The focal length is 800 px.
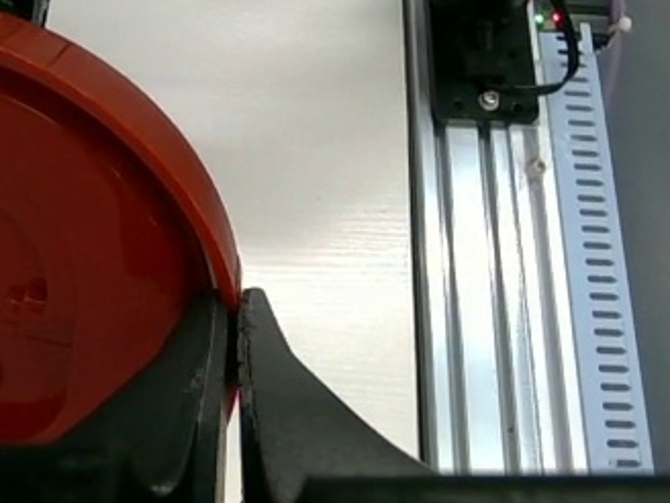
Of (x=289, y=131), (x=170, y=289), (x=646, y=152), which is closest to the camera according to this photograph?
(x=170, y=289)

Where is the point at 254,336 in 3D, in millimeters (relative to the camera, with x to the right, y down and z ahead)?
(-12, 12, 116)

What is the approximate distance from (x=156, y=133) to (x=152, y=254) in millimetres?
24

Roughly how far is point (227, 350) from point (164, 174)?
0.03 m

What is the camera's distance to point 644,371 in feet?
1.69

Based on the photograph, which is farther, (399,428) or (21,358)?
(399,428)

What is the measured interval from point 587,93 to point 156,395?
52.4cm

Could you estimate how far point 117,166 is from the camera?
0.437 ft

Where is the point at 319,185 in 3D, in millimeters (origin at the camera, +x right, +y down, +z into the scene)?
(-11, -42, 510)

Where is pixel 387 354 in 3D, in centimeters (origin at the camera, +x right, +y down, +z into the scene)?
(2.9, 6.1, 48.6)

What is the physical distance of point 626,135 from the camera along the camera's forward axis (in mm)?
561

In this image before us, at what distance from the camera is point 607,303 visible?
52.1 centimetres

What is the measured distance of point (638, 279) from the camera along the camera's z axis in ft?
1.74

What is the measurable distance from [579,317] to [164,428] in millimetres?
462

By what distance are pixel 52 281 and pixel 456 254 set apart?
39.1cm

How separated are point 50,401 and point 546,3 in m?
0.51

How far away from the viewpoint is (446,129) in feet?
1.76

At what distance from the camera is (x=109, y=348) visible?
154 millimetres

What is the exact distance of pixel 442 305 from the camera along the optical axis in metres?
0.50

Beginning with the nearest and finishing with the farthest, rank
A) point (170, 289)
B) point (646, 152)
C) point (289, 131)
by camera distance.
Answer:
point (170, 289) < point (289, 131) < point (646, 152)

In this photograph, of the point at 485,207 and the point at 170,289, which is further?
the point at 485,207

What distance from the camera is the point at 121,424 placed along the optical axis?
0.275ft

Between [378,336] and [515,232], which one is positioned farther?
[515,232]
